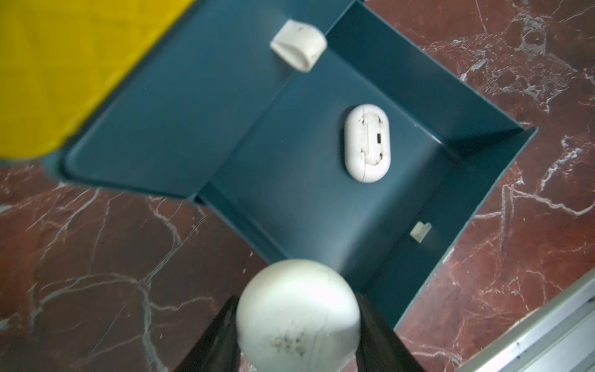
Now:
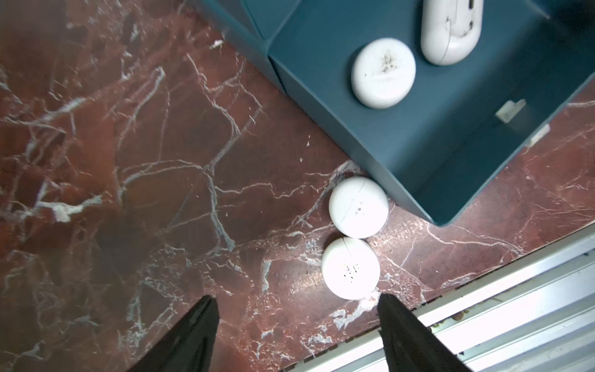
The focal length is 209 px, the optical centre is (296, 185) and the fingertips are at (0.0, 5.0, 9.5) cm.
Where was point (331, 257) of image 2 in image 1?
out of view
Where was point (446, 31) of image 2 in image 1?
[362, 159]
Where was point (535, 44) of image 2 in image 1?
[435, 165]
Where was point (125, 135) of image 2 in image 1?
[52, 247]
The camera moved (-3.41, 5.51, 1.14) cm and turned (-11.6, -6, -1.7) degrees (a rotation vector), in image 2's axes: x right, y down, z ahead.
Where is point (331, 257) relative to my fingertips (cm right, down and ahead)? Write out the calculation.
Same point in image 1: out of view, so can't triangulate
Depth by eye: about 17.9 cm
Right of the camera: about 3.0 cm
Down from the camera: about 5.8 cm
From the fingertips = (right, down, depth) - fingertips = (3.0, 5.8, 17.9) - (0.0, 5.0, 9.5) = (3.0, 0.8, 8.4) cm
Would the fingertips close on that exact spot? no
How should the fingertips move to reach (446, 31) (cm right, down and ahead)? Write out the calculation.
Same point in image 1: (362, 159)
Lens distortion: small, but non-square pixels can throw off triangulation
Depth by eye: about 15.4 cm
Right of the camera: about 11.1 cm
Down from the camera: about -10.7 cm
From the fingertips = (right, down, depth) - fingertips = (11.1, -10.7, 15.4) - (0.0, 5.0, 9.5) = (11.1, -15.7, 5.9) cm
Would the fingertips close on that exact spot? no
